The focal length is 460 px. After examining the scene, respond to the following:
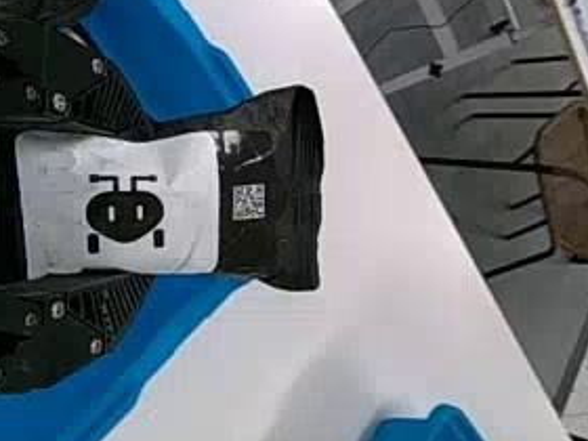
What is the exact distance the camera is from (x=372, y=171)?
0.450 meters

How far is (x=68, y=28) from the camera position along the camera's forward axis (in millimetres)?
281

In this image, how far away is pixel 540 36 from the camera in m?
2.260

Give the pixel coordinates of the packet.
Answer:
(269,145)

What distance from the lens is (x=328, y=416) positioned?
404mm

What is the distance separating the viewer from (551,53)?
230.3 cm

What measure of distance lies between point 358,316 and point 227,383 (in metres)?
0.141

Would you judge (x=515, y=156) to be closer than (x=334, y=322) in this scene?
No

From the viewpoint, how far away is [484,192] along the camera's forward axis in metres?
1.886

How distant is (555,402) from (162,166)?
2.525 m

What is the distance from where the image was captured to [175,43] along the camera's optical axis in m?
0.271

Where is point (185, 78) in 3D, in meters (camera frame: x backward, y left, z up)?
(-0.286, 0.068, 0.090)

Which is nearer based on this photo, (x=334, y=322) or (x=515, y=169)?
(x=334, y=322)

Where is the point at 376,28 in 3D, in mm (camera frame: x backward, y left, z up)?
(-1563, -291, 675)

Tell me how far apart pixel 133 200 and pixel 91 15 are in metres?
0.200

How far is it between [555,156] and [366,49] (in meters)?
0.703

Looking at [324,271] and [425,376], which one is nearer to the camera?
[324,271]

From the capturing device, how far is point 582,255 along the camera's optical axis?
1.393 metres
